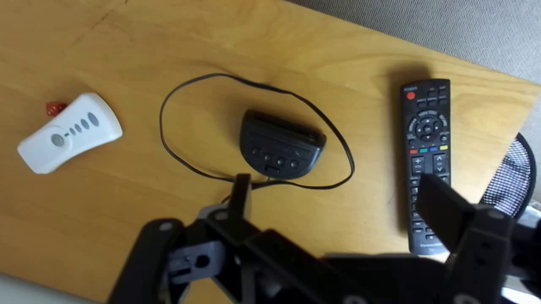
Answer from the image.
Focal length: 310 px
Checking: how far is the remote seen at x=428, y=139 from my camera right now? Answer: 34 cm
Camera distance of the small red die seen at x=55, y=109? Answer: 38 cm
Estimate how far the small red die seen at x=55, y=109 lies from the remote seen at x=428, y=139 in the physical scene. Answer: 44 cm
